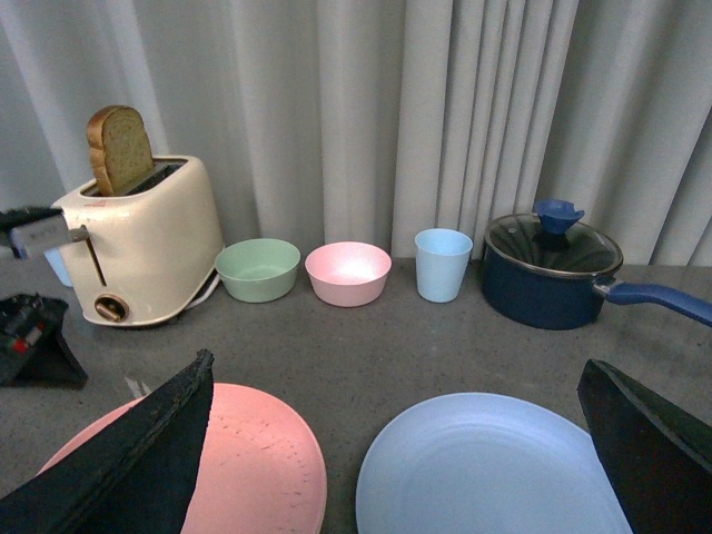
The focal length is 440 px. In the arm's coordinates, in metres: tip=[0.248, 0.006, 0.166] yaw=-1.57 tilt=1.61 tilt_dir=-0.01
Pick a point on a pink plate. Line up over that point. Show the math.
Pink plate: at (260, 484)
Where the gripper would land: below the picture
Error right in the picture ≈ -0.093 m
Error up in the picture ≈ 0.160 m
Picture right, in the arm's axes = (cos(yaw), sin(yaw)) = (cos(-1.57), sin(-1.57)) = (0.001, -1.000)
Picture up, in the arm's axes = (-sin(yaw), cos(yaw)) = (1.000, 0.001)
Move = error right × picture right + error up × picture up = -0.093 × (0.001, -1.000) + 0.160 × (1.000, 0.001) = (0.160, 0.093) m
Goal = tip + move = (0.248, 0.006) + (0.160, 0.093) = (0.408, 0.099) m
Length of the move = √(0.160² + 0.093²) = 0.185 m
Lined up to begin with (within 0.02 m)? 0.185 ≥ 0.02, so no
